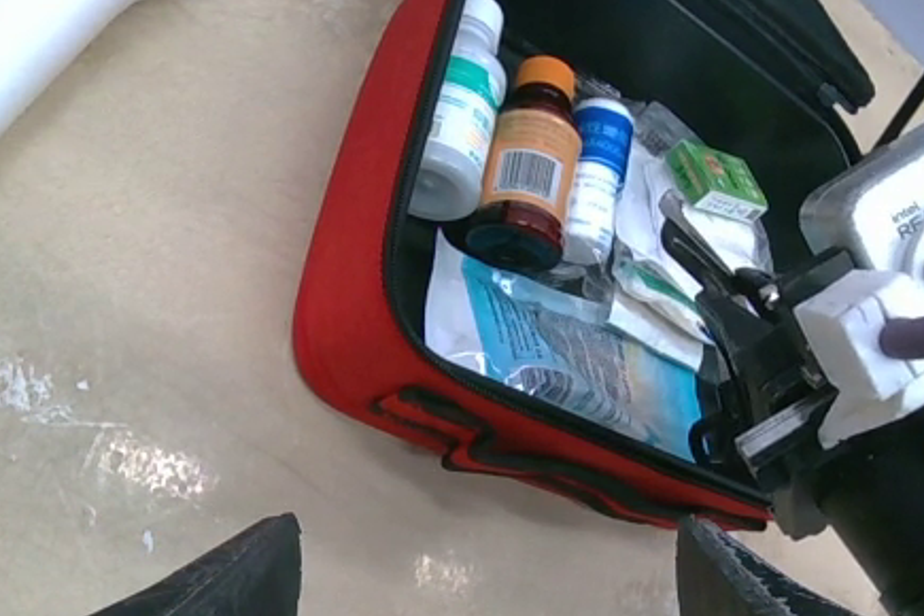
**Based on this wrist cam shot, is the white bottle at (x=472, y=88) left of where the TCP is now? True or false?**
true

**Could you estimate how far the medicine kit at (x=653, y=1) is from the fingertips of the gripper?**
About 32.3 centimeters straight-line.

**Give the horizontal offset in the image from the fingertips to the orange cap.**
Roughly 1.8 centimeters right.

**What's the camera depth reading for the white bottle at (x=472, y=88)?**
Depth: 34.3 centimeters.

